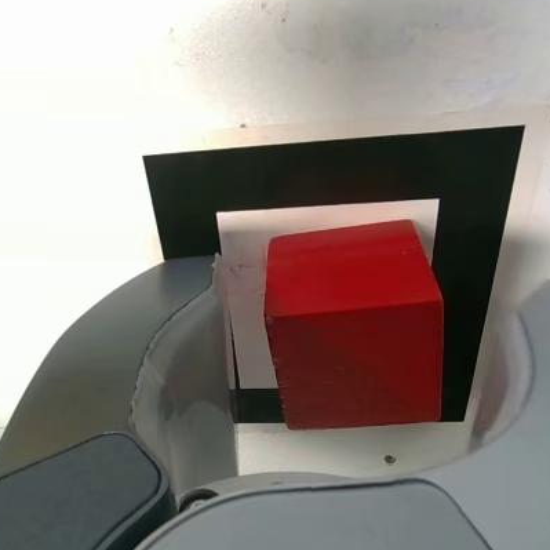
Prompt: What's the minimum gripper opening that fits around the red cube at (x=353, y=310)? I need it in millimetres. Just the number.
Response: 40

Prompt: How far into the scene is the red cube at (x=353, y=310), counting from the camera? I need it in millimetres. Just the number.
Response: 124

